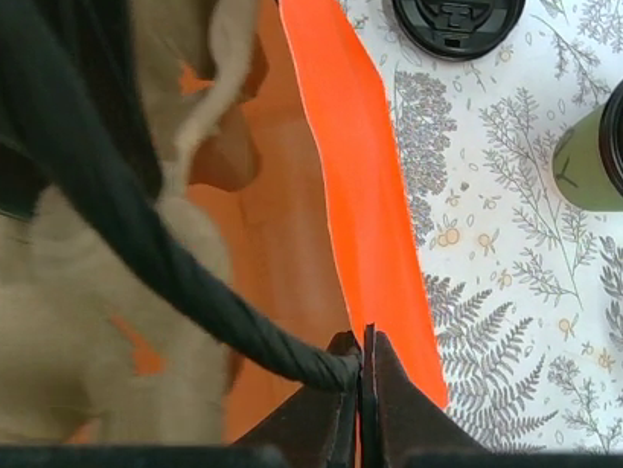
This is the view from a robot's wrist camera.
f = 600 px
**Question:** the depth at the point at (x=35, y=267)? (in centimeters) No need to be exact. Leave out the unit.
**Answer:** 17

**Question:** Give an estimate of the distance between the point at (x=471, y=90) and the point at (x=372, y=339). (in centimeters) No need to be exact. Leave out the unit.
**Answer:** 34

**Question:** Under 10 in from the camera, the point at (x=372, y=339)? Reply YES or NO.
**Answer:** YES

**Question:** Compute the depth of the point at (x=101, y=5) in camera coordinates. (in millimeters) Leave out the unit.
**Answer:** 145

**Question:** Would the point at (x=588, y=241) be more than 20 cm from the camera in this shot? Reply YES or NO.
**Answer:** YES

